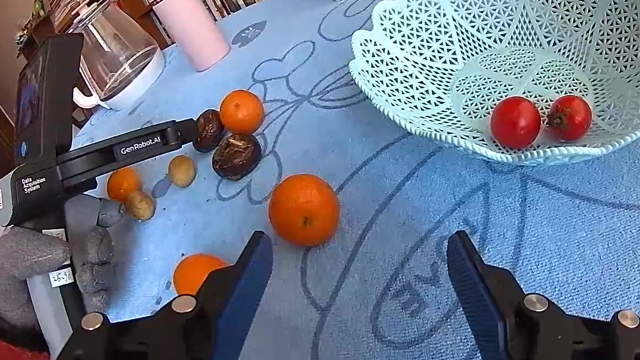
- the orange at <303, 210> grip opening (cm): 3.8
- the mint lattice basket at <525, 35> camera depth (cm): 24.2
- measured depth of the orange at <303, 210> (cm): 16.7
